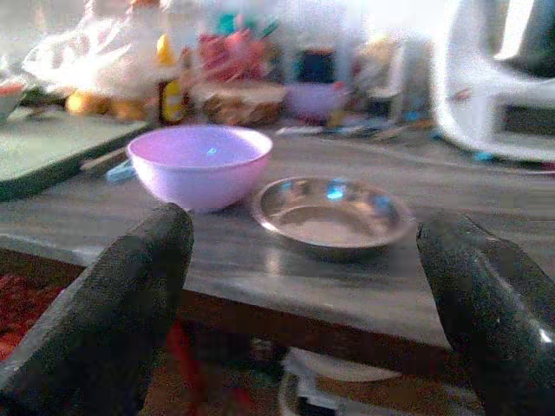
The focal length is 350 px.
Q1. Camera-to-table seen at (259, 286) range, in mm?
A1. about 260 millimeters

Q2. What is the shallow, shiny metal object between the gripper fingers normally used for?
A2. Holding or serving food.

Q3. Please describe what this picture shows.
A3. Two dark gripper fingers frame a cluttered table on which a light purple bowl and a shallow shiny metal bowl stand side by side, with various blurry items in the background.

